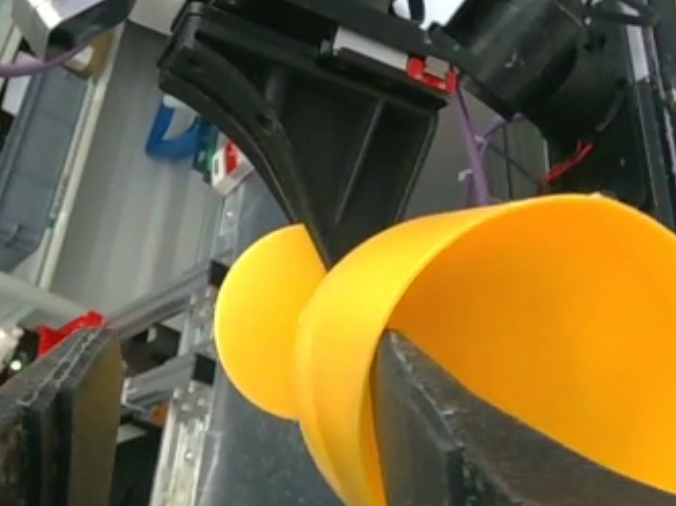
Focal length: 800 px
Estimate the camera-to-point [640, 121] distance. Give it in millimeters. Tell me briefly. It's 564 mm away.
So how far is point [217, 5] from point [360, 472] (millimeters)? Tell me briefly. I get 178 mm.
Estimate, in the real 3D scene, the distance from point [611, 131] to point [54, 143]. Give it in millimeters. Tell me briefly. It's about 1955 mm.
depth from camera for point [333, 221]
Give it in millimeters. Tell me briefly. Roughly 296 mm from the viewpoint.
